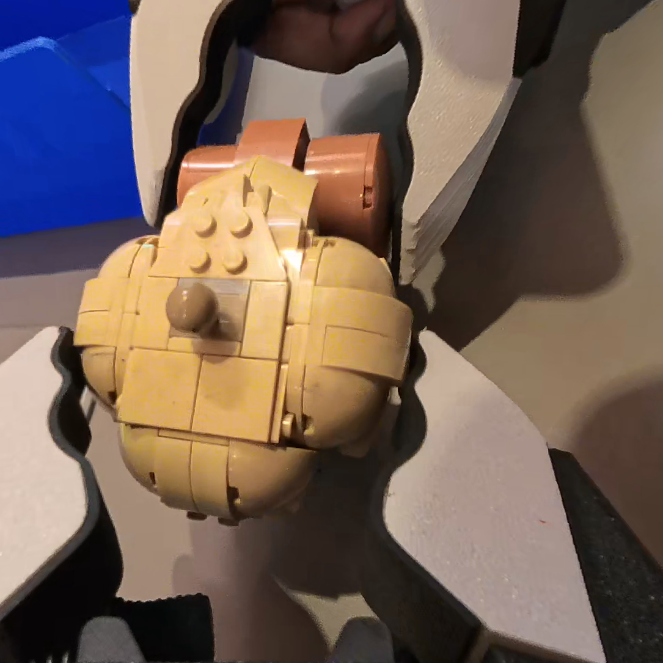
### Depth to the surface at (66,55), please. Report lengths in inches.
About 6.5 inches from the camera.

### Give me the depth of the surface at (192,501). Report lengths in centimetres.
About 10.0 centimetres from the camera.

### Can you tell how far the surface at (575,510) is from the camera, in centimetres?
8.1 centimetres from the camera.

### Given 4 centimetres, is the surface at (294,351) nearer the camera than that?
No.

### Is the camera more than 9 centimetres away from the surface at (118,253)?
Yes.

